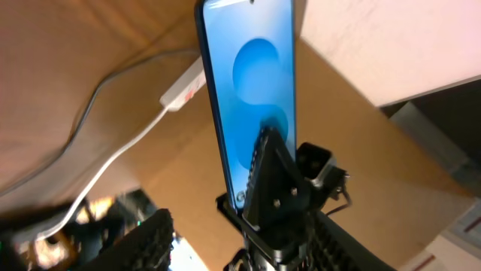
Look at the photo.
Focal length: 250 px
Gripper-to-phone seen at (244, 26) alignment offset, please. (in centimetres) Roughly is fine.
right 0 cm, up 7 cm
How far ahead along the tool axis is the phone from the TCP in centimetres? Roughly is fine.
9 cm
